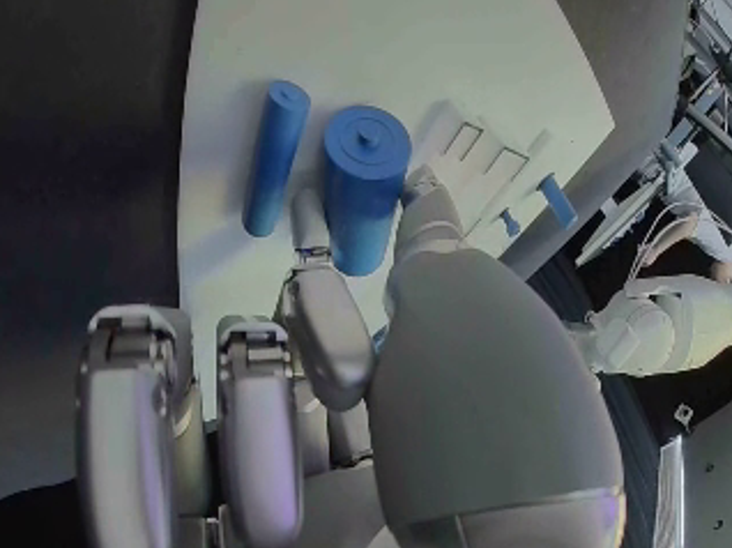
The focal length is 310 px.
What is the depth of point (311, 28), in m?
0.084
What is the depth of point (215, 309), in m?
0.164
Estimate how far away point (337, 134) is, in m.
0.104
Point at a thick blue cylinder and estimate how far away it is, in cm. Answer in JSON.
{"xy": [364, 187], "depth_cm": 10.5}
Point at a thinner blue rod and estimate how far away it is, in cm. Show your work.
Position in the image: (272, 155)
Edge pixels: (260, 235), (291, 84)
Span in pixels = √((291 - 260)² + (235 - 84)²) = 154 px
True span ≈ 4.9 cm
Distance from the camera = focal length · true span / span in pixels = 310 · 4.9 / 154 = 9.9 cm
